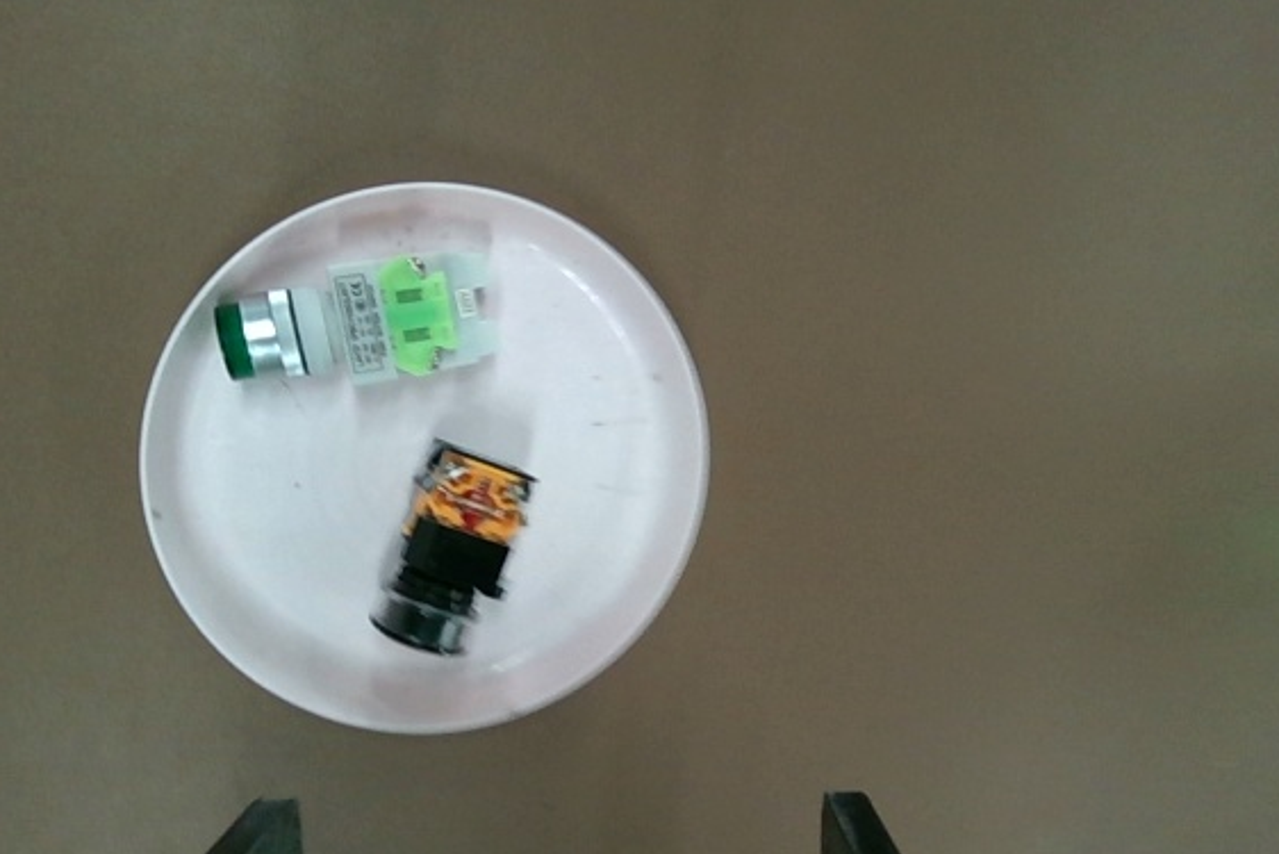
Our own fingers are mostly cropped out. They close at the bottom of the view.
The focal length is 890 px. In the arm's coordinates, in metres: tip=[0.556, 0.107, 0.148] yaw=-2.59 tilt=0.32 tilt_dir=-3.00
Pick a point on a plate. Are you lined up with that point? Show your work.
Plate: pixel (606, 463)
Going straight down, the gripper lands at: (473, 590)
Offset right in the image ≈ 0.055 m
Offset up in the image ≈ 0.033 m
Image right, in the arm's axes = (cos(yaw), sin(yaw)) = (cos(-2.59), sin(-2.59)) = (-0.852, -0.524)
Image up, in the arm's axes = (-sin(yaw), cos(yaw)) = (0.524, -0.852)
Move = offset right * image right + offset up * image up = 0.055 * (-0.852, -0.524) + 0.033 * (0.524, -0.852) = (-0.030, -0.057) m
Target = tip + move = (0.556, 0.107) + (-0.030, -0.057) = (0.526, 0.050) m
Length of the move = sqrt((-0.030)^2 + (-0.057)^2) = 0.064 m
Lined up (within 0.02 m)? 0.064 >= 0.02, so no
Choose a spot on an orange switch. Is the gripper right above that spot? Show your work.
Orange switch: pixel (460, 547)
Going straight down, the gripper lands at: (473, 590)
Offset right in the image ≈ -0.003 m
Offset up in the image ≈ 0.015 m
Image right, in the arm's axes = (cos(yaw), sin(yaw)) = (cos(-2.59), sin(-2.59)) = (-0.852, -0.524)
Image up, in the arm's axes = (-sin(yaw), cos(yaw)) = (0.524, -0.852)
Move = offset right * image right + offset up * image up = -0.003 * (-0.852, -0.524) + 0.015 * (0.524, -0.852) = (0.010, -0.011) m
Target = tip + move = (0.556, 0.107) + (0.010, -0.011) = (0.566, 0.096) m
Length of the move = sqrt(0.010^2 + (-0.011)^2) = 0.015 m
Lined up (within 0.02 m)? 0.015 < 0.02, so yes
